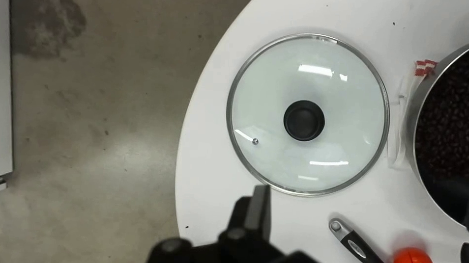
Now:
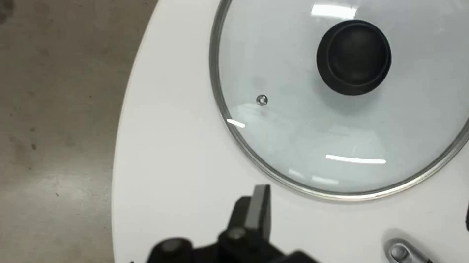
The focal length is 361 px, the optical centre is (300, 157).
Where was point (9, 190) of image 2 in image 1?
[90, 165]
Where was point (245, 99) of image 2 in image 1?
[248, 138]
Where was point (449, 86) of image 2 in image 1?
[364, 131]
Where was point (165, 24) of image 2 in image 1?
[202, 95]
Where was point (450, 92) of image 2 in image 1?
[365, 135]
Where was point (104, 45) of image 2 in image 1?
[156, 52]
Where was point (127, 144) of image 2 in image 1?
[183, 162]
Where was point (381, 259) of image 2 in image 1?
[328, 231]
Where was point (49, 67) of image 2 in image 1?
[114, 70]
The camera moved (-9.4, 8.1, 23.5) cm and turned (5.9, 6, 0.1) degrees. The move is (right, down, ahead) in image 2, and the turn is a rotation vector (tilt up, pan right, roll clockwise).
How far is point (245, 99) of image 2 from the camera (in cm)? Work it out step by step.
Same point in image 1: (248, 138)
Lens distortion: small
With the camera's turn undone = (248, 138) rotated by (-5.9, -6, -0.1) degrees = (209, 175)
Parallax in y = 175 − 99 = 76 px
Pixels from centre = 175 − 157 = 18 px
Depth = (focal length × move down − pixels from centre × move ahead) ÷ parallax = (361 × 8.1 − 18 × 23.5) ÷ 76 = (2924.1 − 423) ÷ 76 = 2501.1 ÷ 76 = 32.9 cm
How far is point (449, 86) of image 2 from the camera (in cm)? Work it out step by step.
Same point in image 1: (364, 131)
Lens distortion: small
With the camera's turn undone = (364, 131) rotated by (-5.9, -6, -0.1) degrees = (325, 168)
Parallax in x = 325 − 449 = -124 px
Pixels from centre = 325 − 300 = 25 px
Depth = (focal length × move right − pixels from centre × move ahead) ÷ parallax = (361 × (-9.4) − 25 × 23.5) ÷ (-124) = (-3393.4 − 587.5) ÷ (-124) = -3980.9 ÷ (-124) = 32.1 cm
